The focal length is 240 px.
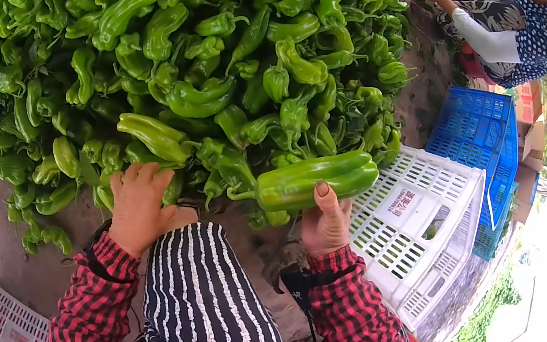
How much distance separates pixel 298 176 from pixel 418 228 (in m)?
0.381

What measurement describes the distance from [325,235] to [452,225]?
35.5 cm

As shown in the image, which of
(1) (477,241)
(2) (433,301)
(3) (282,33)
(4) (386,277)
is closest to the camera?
(3) (282,33)

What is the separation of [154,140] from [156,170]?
0.193 ft

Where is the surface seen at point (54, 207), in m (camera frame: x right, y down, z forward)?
(-0.486, 0.077, 0.345)

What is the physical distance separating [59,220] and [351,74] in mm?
834

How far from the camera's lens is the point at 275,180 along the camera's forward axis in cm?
28.2

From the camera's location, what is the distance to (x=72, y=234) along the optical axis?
0.410 meters

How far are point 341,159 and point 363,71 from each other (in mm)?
404

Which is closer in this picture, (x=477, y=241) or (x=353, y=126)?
(x=353, y=126)

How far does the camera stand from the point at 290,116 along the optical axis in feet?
1.203

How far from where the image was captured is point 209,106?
35.2cm

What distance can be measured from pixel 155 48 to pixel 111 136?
8.16 inches

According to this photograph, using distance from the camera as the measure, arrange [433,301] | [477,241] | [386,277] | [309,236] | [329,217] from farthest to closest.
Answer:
[477,241], [433,301], [386,277], [309,236], [329,217]

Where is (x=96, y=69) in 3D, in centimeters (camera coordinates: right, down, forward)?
(-29.3, -17.6, 28.2)

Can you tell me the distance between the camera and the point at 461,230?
2.103ft

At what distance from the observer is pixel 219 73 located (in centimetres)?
38.3

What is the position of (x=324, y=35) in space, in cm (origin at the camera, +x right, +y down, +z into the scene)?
(11.5, -29.8, 44.5)

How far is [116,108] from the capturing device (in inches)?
14.86

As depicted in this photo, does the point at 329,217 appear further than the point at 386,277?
No

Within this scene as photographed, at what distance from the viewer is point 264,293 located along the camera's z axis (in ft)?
2.277

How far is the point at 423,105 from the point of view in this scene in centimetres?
71.7

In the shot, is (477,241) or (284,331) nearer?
(284,331)
